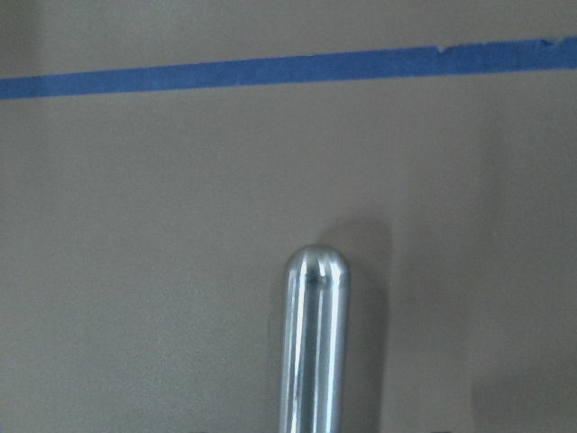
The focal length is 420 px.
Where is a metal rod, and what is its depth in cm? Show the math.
Pixel: (317, 270)
Edge pixels: (284, 338), (344, 341)
Size in the image = sqrt((344 - 284)^2 + (341 - 338)^2) = 60 px
Physical size ≈ 2.3 cm
Distance from the camera = focal length * physical size / size in the image = 420 * 2.3 / 60 = 16.1 cm
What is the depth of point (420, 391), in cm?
15.6
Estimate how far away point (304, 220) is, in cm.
16.4
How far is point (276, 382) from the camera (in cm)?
17.7
